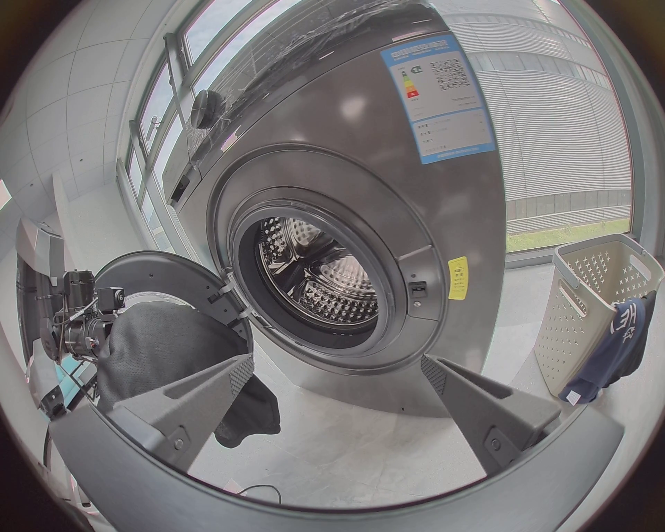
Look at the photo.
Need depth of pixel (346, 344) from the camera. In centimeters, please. 35.1 cm
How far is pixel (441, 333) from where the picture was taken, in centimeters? 21.1 cm
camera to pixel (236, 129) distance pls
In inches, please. 6.9 in
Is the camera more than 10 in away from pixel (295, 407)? yes
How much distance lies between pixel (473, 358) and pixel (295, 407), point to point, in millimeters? 606 mm
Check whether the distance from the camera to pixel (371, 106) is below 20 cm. yes
